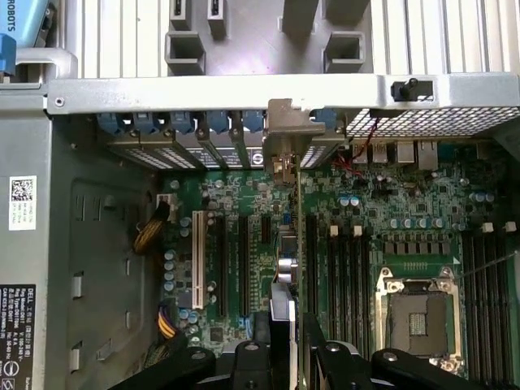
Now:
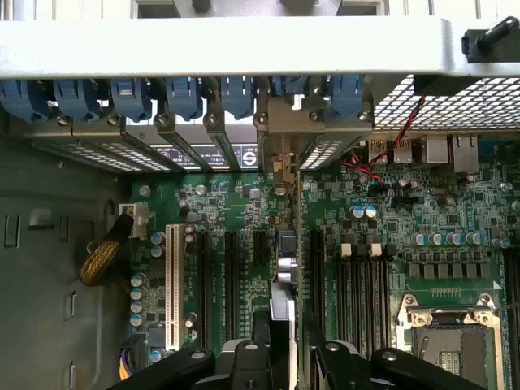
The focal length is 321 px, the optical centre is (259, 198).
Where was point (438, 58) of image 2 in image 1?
[375, 99]
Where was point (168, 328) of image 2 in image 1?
[194, 292]
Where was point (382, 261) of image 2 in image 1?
[362, 239]
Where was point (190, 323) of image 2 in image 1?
[211, 288]
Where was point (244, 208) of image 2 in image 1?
[254, 198]
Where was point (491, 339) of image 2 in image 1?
[450, 303]
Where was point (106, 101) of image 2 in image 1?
[163, 120]
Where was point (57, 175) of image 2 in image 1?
[118, 171]
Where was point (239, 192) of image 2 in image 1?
[249, 186]
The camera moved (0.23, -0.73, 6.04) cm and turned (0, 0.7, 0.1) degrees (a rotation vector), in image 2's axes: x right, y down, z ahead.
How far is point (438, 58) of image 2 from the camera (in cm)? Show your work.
Match in image 1: (375, 99)
Lens distortion: small
With the camera's turn undone = (375, 99) rotated by (0, -0.7, -0.1) degrees = (370, 99)
Parallax in x = 370 - 438 = -68 px
Pixels from centre = 370 - 259 = 111 px
Depth = (focal length * move right - pixels from centre * move ahead) / parallax = (321 * 0.23 - 111 * 6.04) / (-68) = (73.83 - 670.44) / (-68) = -596.61 / (-68) = 8.8 cm
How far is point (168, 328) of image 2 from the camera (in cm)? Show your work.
Match in image 1: (194, 292)
Lens distortion: small
With the camera's turn undone = (194, 292) rotated by (0, -0.7, -0.1) degrees = (190, 292)
Parallax in y = 292 - 328 = -36 px
Pixels from centre = 292 - 198 = 94 px
Depth = (focal length * move down - pixels from centre * move ahead) / parallax = (321 * (-0.73) - 94 * 6.04) / (-36) = (-234.33 - 567.76) / (-36) = -802.09 / (-36) = 22.3 cm
